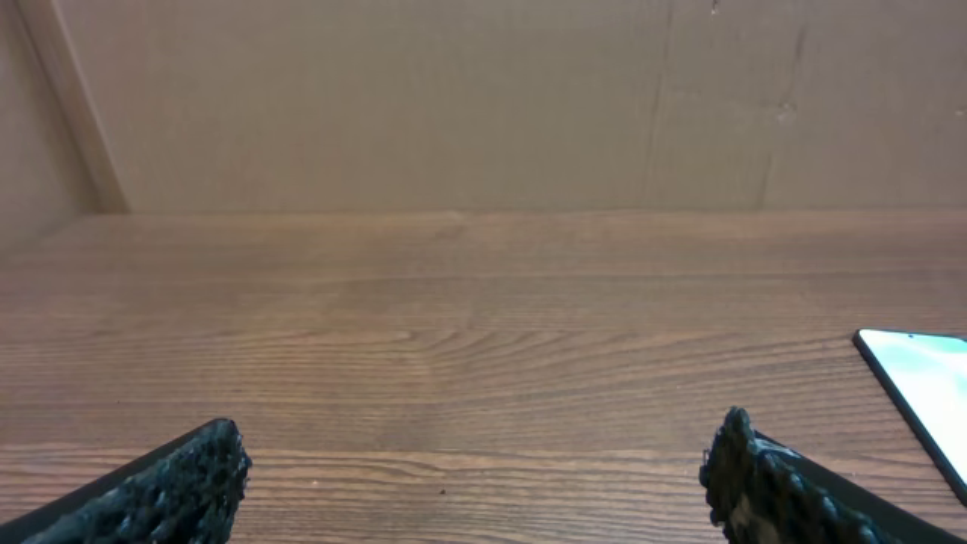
Check the distance from my fingertips to the phone at x=917, y=361.
Roughly 40.1 cm

